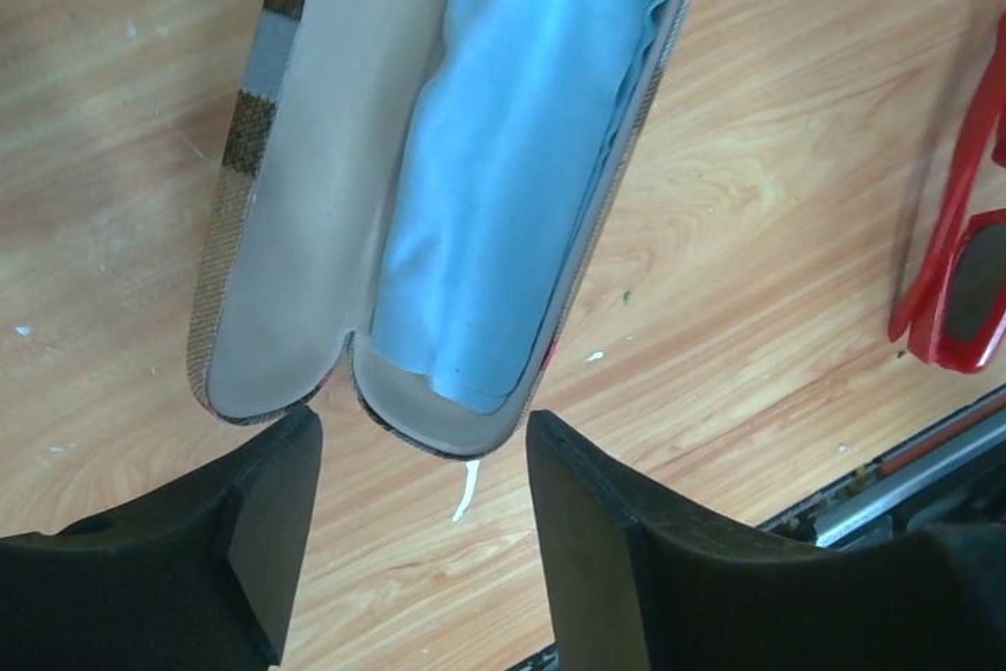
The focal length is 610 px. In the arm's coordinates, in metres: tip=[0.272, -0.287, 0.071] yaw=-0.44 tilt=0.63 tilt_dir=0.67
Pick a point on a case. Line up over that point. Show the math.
Case: pixel (322, 119)
Going straight down, the gripper lands at: (384, 360)
Offset right in the image: about -0.017 m
Offset up in the image: about 0.069 m
Image right, in the arm's axes = (cos(yaw), sin(yaw)) = (cos(-0.44), sin(-0.44)) = (0.905, -0.426)
Image up, in the arm's axes = (-sin(yaw), cos(yaw)) = (0.426, 0.905)
Move = offset right * image right + offset up * image up = -0.017 * (0.905, -0.426) + 0.069 * (0.426, 0.905) = (0.014, 0.070) m
Goal = tip + move = (0.272, -0.287) + (0.014, 0.070) = (0.286, -0.217) m
Distance to move = sqrt(0.014^2 + 0.070^2) = 0.071 m
Lined up to begin with (within 0.02 m)? 0.071 >= 0.02, so no
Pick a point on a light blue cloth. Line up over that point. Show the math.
Light blue cloth: pixel (524, 98)
Going straight down, the gripper lands at: (384, 360)
Offset right in the image: about 0.037 m
Offset up in the image: about 0.076 m
Image right, in the arm's axes = (cos(yaw), sin(yaw)) = (cos(-0.44), sin(-0.44)) = (0.905, -0.426)
Image up, in the arm's axes = (-sin(yaw), cos(yaw)) = (0.426, 0.905)
Move = offset right * image right + offset up * image up = 0.037 * (0.905, -0.426) + 0.076 * (0.426, 0.905) = (0.066, 0.053) m
Goal = tip + move = (0.272, -0.287) + (0.066, 0.053) = (0.338, -0.234) m
Distance to move = sqrt(0.066^2 + 0.053^2) = 0.085 m
Lined up to begin with (within 0.02 m)? 0.085 >= 0.02, so no
